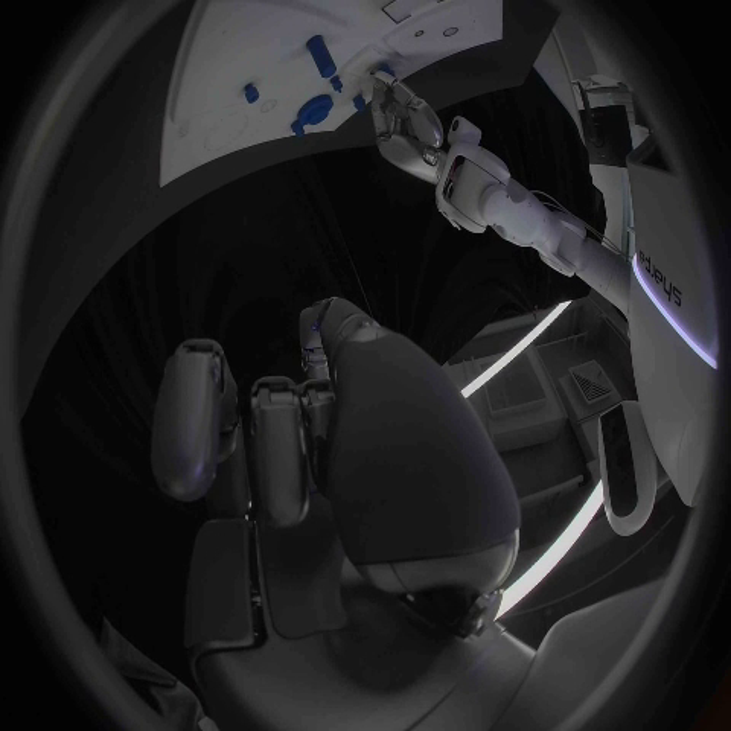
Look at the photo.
Between the surface at (536, 424) and the surface at (526, 341), what's the distance, in metres?
Answer:
0.86 metres
Say which is nearer to the lens: the surface at (509, 386) or the surface at (520, 285).
Answer:
the surface at (520, 285)
whether the surface at (533, 386) is farther from the viewer than the surface at (526, 341)
(Y/N)
Answer:
Y
What distance is the surface at (501, 293) from the camera at, in metres?
Answer:
1.08 metres
what is distance of the surface at (536, 424) to the camera
(in metres)
Answer:
1.78 metres
How far into the scene is the surface at (526, 418), counting from the camera, in metres?
Answer:
1.86 metres
